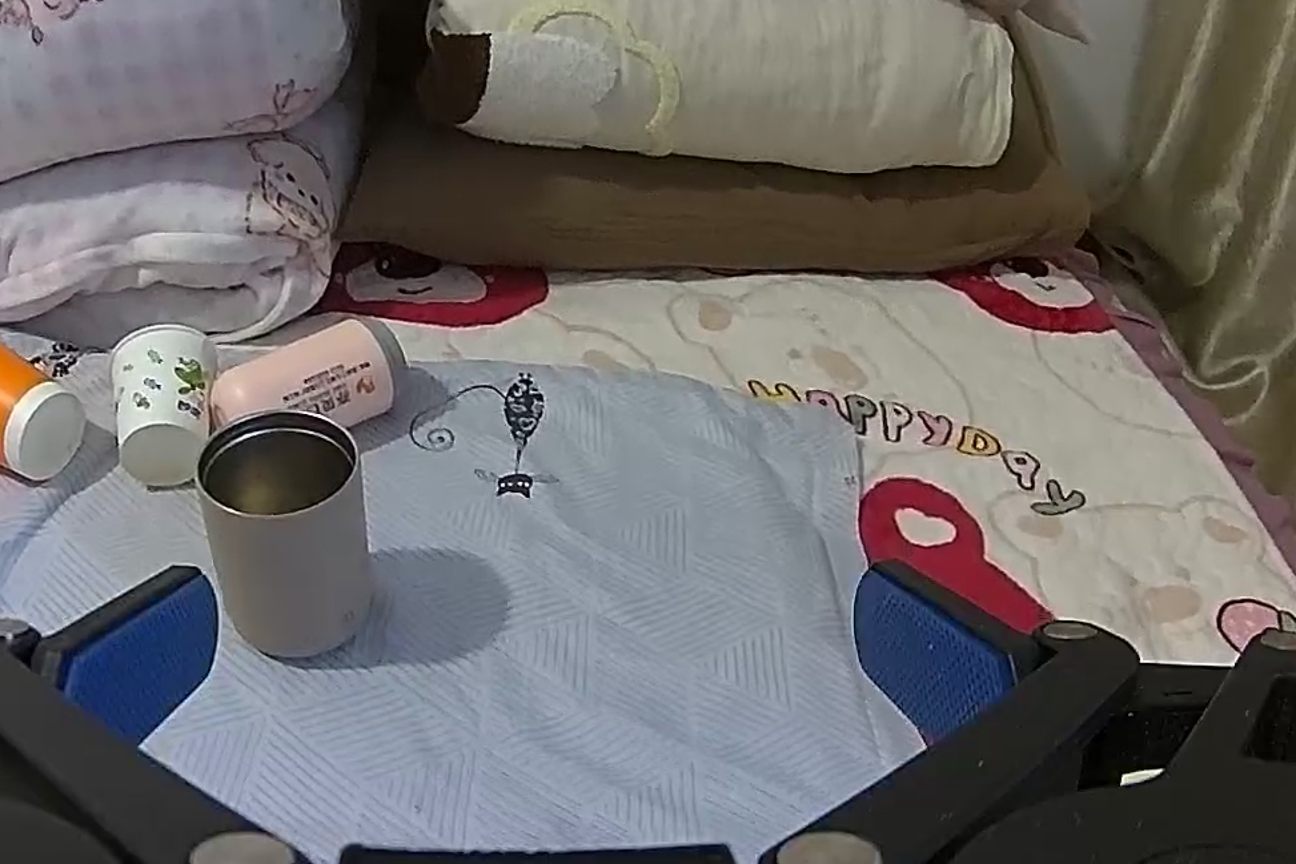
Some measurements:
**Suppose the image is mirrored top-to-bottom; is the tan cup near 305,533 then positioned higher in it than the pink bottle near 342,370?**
yes

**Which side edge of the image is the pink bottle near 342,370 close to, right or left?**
left

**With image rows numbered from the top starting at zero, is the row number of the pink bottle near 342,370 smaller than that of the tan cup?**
yes

